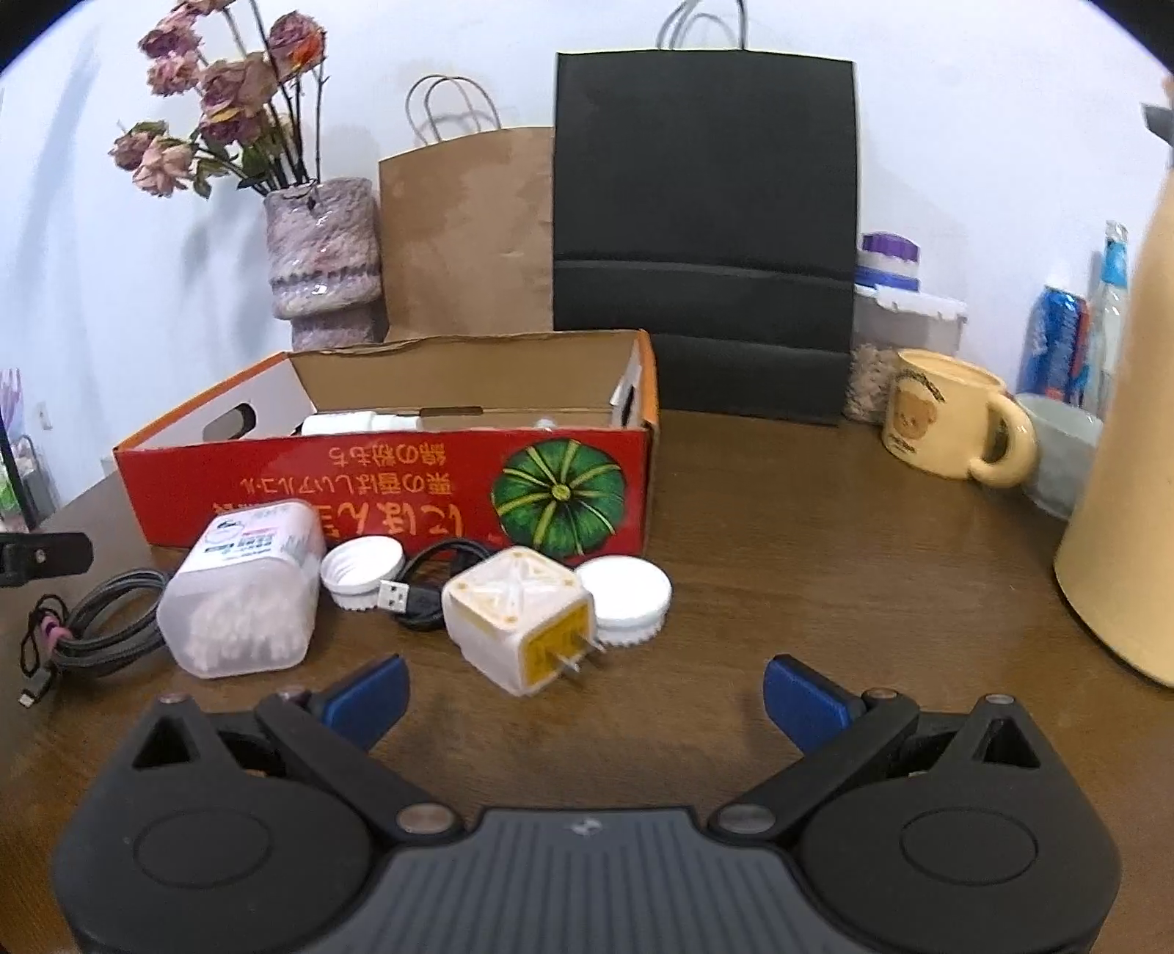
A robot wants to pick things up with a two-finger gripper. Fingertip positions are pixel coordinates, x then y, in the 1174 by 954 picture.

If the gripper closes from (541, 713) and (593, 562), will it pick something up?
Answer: No

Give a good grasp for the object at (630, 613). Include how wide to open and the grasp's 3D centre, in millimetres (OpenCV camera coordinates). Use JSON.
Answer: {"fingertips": [[428, 608], [610, 696]], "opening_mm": 88, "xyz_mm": [-30, 45, 199]}

